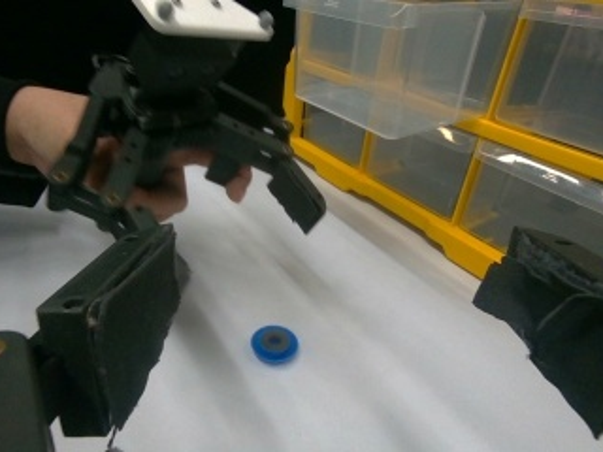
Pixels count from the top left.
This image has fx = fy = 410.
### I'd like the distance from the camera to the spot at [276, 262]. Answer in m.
Its depth is about 0.334 metres.

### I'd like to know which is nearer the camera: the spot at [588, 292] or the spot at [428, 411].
The spot at [588, 292] is closest.

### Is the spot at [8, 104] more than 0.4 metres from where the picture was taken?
no

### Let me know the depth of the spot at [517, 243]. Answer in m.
0.092 metres, roughly.

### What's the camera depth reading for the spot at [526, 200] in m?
It's roughly 0.304 metres from the lens.

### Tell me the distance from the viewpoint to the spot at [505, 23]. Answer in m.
About 0.282 metres.

